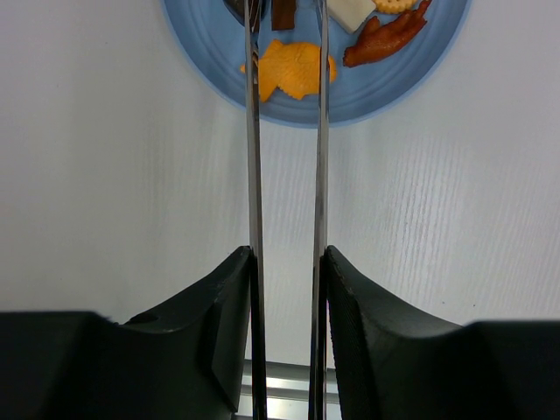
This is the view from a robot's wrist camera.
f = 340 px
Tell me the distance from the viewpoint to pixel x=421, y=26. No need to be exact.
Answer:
~22 cm.
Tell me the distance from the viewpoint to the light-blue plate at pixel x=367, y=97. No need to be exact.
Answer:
~23 cm.
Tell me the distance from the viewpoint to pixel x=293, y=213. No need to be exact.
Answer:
~26 cm.
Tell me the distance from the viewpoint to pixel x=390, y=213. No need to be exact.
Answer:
~26 cm.
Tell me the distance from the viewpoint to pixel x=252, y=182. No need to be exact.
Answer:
~26 cm.
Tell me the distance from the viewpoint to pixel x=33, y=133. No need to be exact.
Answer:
~25 cm.
